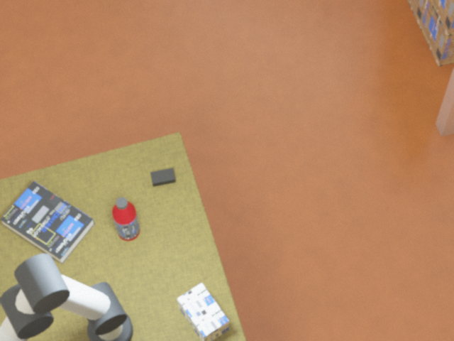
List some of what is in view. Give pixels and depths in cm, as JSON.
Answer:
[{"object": "box", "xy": [162, 177], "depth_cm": 283.2}]

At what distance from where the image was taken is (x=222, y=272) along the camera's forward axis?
2717mm

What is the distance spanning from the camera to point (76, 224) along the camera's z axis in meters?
2.759

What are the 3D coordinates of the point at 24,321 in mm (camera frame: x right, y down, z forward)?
(-446, 332, 2218)

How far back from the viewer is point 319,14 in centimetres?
396.4

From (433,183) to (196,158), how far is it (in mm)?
862

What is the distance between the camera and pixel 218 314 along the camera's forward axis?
259.0 cm

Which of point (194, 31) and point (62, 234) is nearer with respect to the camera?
point (62, 234)

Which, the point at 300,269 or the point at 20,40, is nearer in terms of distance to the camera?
the point at 300,269

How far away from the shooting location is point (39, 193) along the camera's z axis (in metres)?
2.805

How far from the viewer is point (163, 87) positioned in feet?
12.534

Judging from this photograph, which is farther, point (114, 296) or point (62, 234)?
point (62, 234)

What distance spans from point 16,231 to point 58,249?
13.5 cm

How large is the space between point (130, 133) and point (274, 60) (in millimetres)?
626

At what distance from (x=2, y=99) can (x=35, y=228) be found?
118.3 centimetres

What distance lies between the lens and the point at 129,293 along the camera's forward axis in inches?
106.06

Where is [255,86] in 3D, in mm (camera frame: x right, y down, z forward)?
(106, -319, 3814)

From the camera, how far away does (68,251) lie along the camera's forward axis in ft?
8.970
